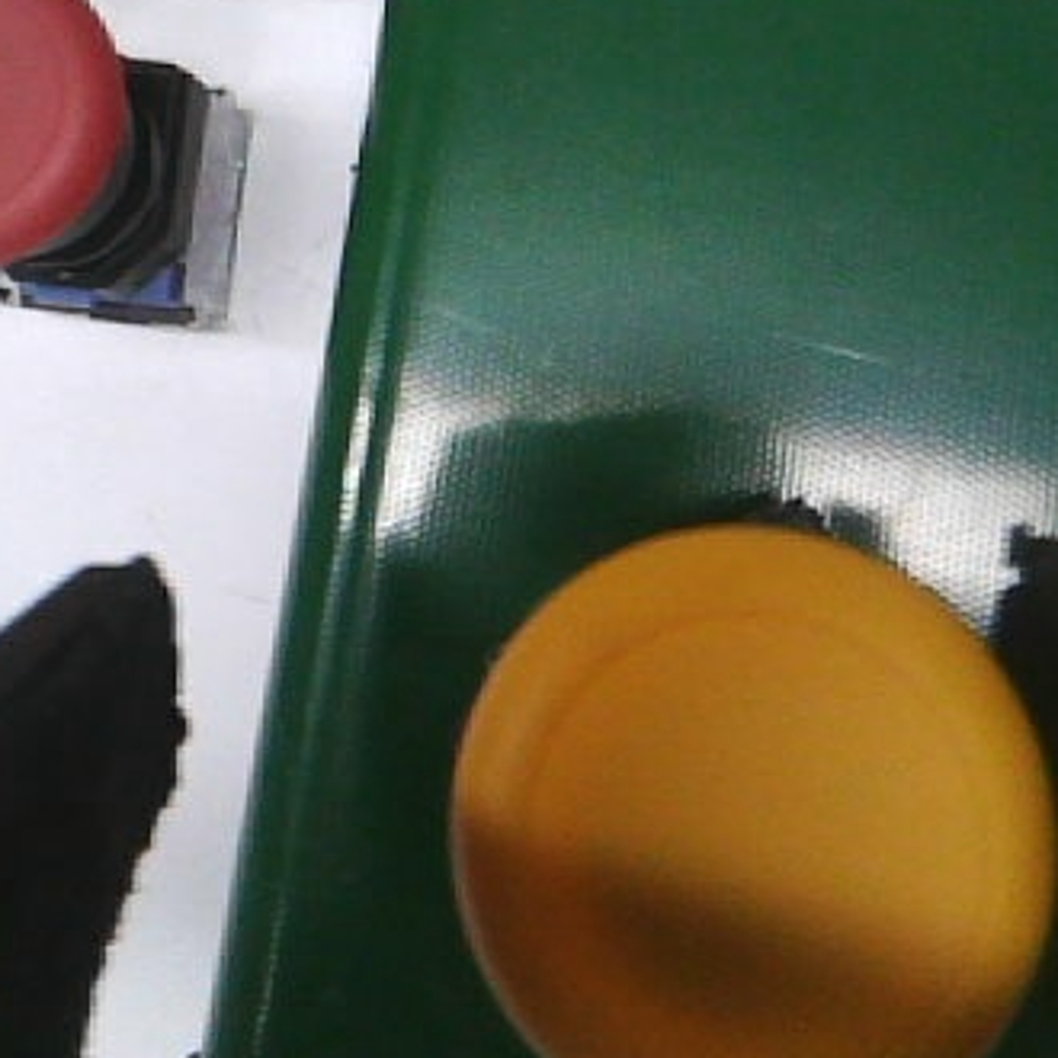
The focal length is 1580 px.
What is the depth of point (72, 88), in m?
0.180
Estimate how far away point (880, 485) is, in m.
0.178
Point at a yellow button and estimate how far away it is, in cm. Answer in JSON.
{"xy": [751, 815], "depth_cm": 10.3}
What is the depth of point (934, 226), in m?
0.181
